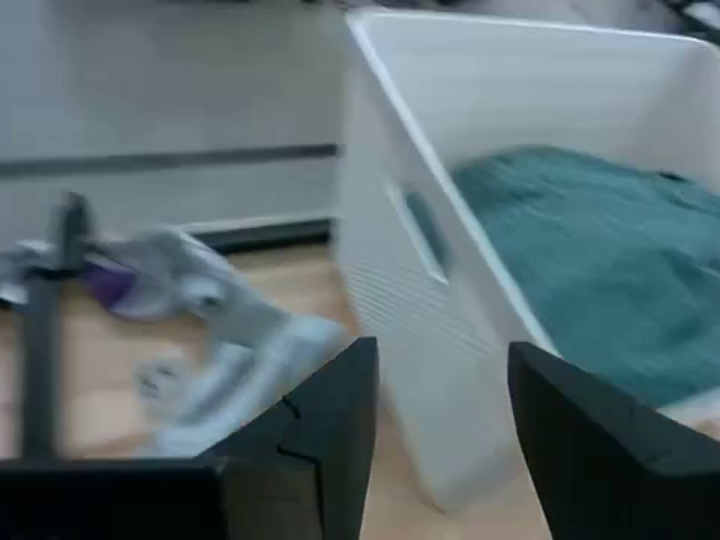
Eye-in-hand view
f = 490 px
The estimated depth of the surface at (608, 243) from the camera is 289 mm.
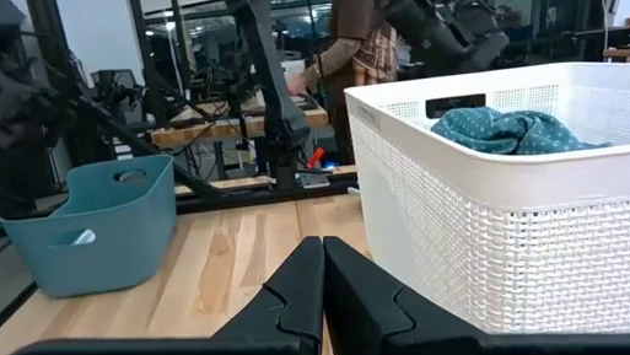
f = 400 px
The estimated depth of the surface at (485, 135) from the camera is 341 mm.
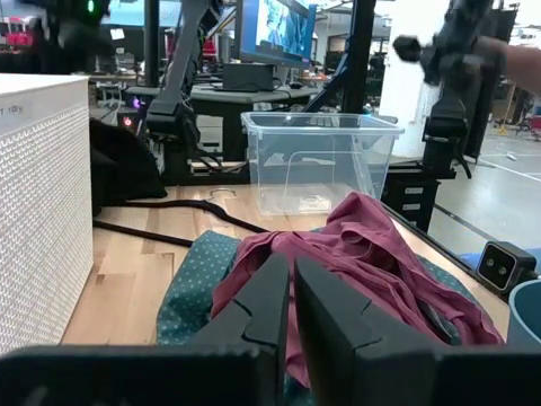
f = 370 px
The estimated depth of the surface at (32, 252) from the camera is 249 mm.
